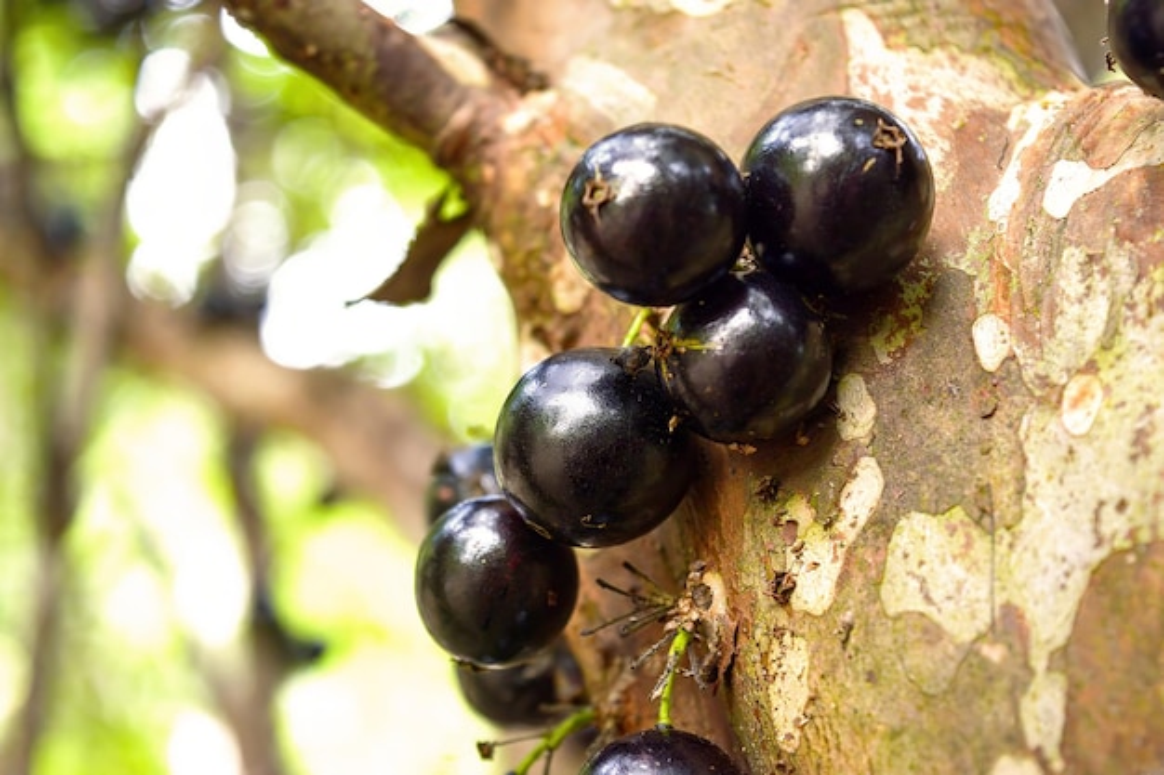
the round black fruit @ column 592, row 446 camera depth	206 millimeters
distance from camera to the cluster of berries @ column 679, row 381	204 millimeters
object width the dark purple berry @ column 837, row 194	23 millimeters
